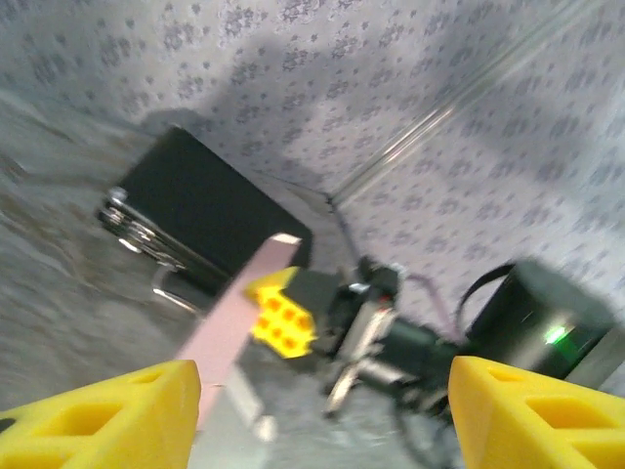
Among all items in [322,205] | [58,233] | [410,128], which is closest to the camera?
[58,233]

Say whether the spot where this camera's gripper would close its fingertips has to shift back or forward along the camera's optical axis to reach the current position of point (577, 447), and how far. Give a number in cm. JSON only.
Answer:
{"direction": "back", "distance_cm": 3.7}

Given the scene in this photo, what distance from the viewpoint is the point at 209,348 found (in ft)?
0.71

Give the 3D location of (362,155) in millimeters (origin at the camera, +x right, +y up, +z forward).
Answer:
(109, 189, 916)

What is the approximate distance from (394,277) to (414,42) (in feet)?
1.87

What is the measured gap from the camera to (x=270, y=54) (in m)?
0.60

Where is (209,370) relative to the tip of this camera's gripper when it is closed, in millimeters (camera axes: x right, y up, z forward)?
(-59, -37, 111)

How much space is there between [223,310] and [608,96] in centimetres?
75.9

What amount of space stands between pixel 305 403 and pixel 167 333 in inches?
8.61

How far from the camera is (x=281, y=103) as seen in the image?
69.3 centimetres

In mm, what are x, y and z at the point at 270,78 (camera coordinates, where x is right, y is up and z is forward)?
(-78, 262, 640)

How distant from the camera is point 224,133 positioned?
70.5cm

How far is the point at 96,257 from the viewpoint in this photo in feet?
1.44

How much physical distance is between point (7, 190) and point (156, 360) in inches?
9.59

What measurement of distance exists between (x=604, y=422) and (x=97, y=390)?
3.57 inches

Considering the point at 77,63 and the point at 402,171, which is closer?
the point at 77,63

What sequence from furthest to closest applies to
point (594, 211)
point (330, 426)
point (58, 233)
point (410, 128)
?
1. point (410, 128)
2. point (594, 211)
3. point (330, 426)
4. point (58, 233)

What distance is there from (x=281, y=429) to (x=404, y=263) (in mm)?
496

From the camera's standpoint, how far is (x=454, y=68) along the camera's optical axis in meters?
0.77

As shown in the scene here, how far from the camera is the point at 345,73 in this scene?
0.69 meters

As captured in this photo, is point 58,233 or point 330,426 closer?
point 58,233

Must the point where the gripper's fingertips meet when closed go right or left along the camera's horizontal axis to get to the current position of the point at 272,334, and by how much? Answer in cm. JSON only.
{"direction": "left", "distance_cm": 3.1}

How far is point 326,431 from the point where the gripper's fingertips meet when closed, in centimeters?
50.5

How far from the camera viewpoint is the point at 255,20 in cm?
54.7

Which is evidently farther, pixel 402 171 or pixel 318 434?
pixel 402 171

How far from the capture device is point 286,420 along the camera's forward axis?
1.640 feet

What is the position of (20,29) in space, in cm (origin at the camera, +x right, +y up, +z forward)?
(-35.7, 24.7, 45.6)
